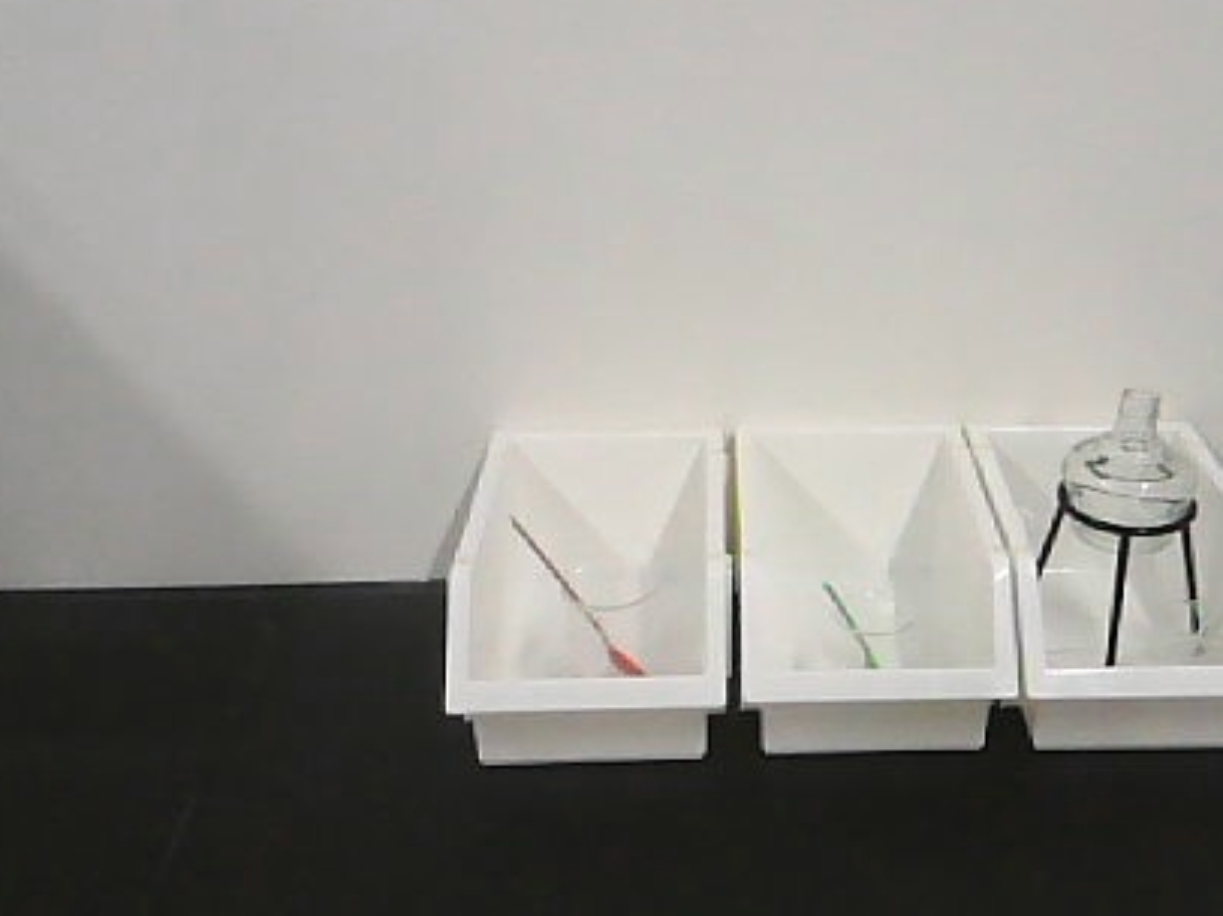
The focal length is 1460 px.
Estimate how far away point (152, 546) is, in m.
1.029
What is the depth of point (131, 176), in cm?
92.6
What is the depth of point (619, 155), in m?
0.925
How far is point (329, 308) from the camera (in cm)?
95.8
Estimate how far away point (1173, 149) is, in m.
0.939
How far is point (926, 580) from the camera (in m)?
1.031
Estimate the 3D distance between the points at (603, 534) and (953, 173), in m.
0.342
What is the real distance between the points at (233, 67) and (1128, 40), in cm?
55.3
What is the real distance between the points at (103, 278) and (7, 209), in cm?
6.9
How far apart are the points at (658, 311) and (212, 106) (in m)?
0.304
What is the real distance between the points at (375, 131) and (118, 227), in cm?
18.3
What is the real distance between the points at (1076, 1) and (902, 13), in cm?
10.8
